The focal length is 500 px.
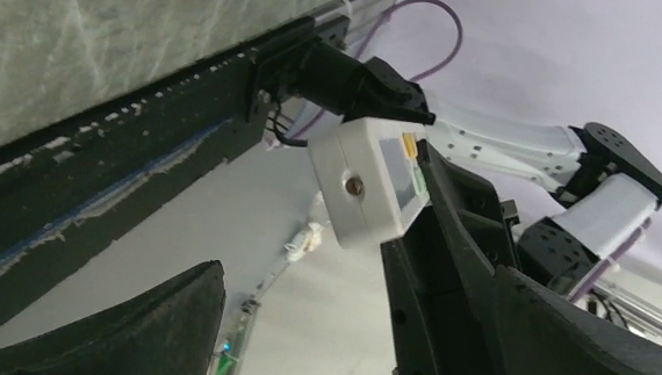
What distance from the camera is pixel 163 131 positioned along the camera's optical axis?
39.5 cm

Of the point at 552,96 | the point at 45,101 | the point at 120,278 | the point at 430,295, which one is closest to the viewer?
the point at 430,295

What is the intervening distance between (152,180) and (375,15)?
1.457 feet

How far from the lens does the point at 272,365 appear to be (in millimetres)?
1683

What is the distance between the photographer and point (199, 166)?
0.46 meters

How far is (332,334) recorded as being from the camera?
1.55 meters

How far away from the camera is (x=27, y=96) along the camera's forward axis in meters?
0.27

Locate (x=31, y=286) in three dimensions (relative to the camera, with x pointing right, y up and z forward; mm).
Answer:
(-194, -65, 339)

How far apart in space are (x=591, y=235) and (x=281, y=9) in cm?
34.1

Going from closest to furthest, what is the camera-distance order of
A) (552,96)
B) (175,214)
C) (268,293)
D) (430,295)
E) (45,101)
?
(430,295), (45,101), (175,214), (552,96), (268,293)

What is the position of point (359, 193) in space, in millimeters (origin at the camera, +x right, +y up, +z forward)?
(8, -2, 140)

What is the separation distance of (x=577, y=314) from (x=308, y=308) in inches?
57.63

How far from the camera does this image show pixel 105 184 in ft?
1.20

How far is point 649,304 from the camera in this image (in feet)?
2.67

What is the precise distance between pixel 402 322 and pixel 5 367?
19.4cm

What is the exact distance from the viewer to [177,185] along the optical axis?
44.5 cm

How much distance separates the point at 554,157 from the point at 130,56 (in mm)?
422

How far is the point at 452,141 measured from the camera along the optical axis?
51.4 cm

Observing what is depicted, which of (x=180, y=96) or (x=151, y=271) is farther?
(x=151, y=271)

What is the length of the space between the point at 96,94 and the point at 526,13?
59.1cm

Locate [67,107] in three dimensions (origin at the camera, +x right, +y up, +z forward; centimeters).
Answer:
(-14.8, 4.5, 29.9)

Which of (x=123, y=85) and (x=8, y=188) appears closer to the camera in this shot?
(x=8, y=188)

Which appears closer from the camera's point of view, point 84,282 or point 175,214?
point 84,282
